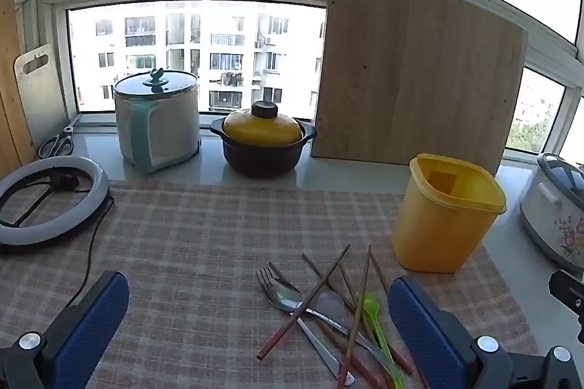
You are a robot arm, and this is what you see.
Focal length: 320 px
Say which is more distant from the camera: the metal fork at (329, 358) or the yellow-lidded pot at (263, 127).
The yellow-lidded pot is the farther one.
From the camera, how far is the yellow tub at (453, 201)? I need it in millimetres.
Somewhere near 323 millimetres.
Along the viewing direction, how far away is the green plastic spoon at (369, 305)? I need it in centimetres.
About 34.8 centimetres.
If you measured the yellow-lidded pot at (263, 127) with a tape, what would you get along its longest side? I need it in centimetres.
I'd put the yellow-lidded pot at (263, 127) at 13.8 centimetres.
